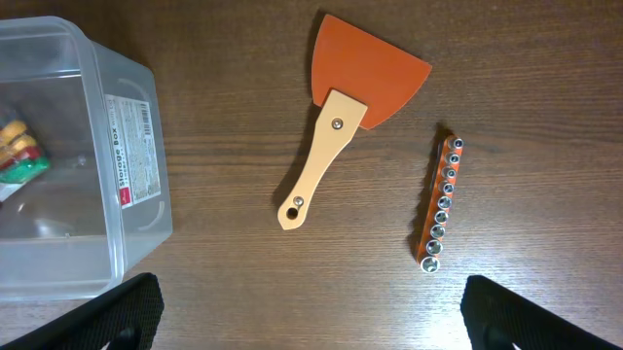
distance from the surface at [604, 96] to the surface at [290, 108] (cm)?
Somewhere around 27.0 centimetres.
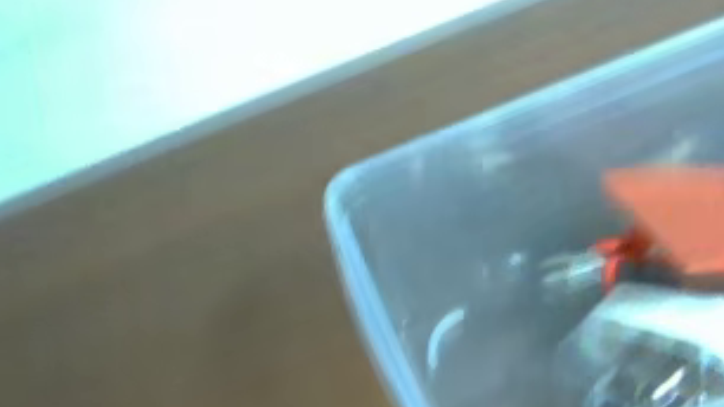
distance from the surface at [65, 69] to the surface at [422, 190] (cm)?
Somewhere around 38.1 centimetres.
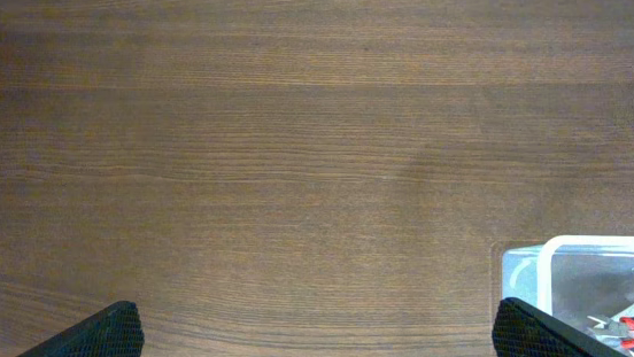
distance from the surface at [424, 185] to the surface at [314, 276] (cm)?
Somewhere around 14.4 centimetres.
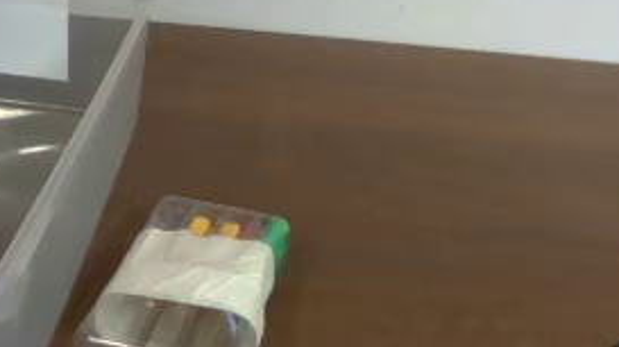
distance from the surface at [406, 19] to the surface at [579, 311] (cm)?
Somewhere around 32.3 centimetres.
